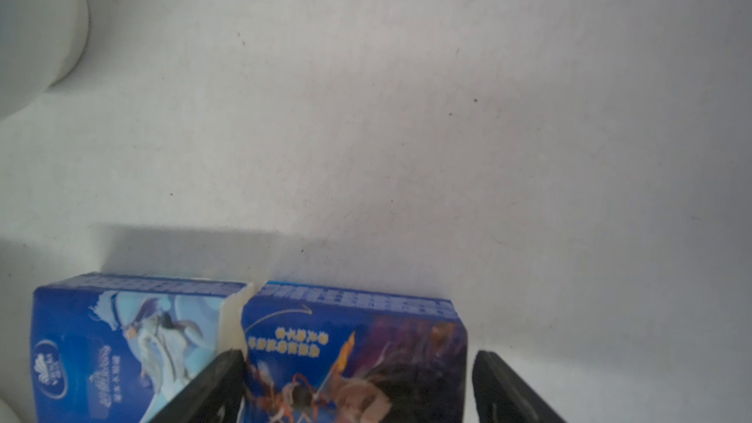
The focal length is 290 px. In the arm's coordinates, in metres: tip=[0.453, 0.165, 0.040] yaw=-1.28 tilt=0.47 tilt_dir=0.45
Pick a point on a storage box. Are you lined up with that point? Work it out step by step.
Storage box: pixel (357, 363)
Going straight down, the gripper lands at: (361, 367)
Gap right in the image ≈ -0.001 m
Gap up in the image ≈ 0.004 m
Image right, in the arm's axes = (cos(yaw), sin(yaw)) = (cos(-1.28), sin(-1.28)) = (0.287, -0.958)
Image up, in the arm's axes = (-sin(yaw), cos(yaw)) = (0.958, 0.287)
Move = gap right × image right + gap up × image up = -0.001 × (0.287, -0.958) + 0.004 × (0.958, 0.287) = (0.004, 0.002) m
Goal = tip + move = (0.453, 0.165) + (0.004, 0.002) = (0.457, 0.167) m
Distance to move = √(0.004² + 0.002²) = 0.004 m
Lined up (within 0.02 m)? 0.004 < 0.02, so yes
